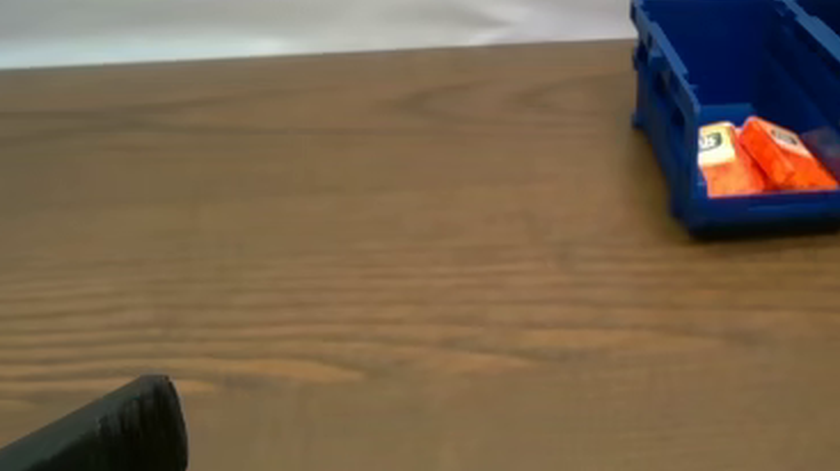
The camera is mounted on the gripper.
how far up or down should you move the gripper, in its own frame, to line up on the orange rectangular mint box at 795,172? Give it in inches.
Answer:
down: 4.2 inches
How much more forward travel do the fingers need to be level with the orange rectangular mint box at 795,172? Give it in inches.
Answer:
11.0 inches
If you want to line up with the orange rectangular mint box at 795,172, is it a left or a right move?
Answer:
right
